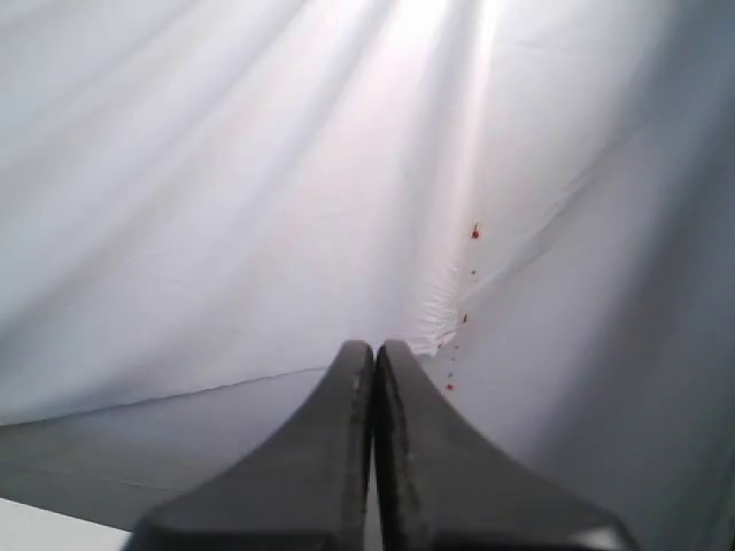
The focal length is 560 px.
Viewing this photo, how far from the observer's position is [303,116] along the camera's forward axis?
33.04 inches

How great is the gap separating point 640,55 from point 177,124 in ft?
2.213

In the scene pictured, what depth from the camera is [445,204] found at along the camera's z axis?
84.6 centimetres

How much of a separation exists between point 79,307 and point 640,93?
91.8 centimetres

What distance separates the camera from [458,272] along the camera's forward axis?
2.893 ft

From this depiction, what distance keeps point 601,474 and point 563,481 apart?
0.198ft

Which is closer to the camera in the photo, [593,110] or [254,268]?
[593,110]

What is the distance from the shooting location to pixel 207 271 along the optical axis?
2.951 ft

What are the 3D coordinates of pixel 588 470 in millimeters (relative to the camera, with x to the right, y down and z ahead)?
(359, 351, 923)

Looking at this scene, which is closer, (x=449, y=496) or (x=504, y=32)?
(x=449, y=496)

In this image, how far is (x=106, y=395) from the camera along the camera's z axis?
3.129ft

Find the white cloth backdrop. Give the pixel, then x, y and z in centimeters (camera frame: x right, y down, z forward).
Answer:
(231,207), at (-20.8, -7.1, 87.4)

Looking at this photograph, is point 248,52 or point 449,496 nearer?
point 449,496

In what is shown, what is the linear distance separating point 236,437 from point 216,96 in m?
0.555

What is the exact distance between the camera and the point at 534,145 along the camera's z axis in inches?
32.98

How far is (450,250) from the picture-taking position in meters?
0.862

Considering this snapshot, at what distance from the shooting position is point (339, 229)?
2.861ft

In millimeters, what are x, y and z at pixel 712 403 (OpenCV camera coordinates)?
(534, 232, 881)
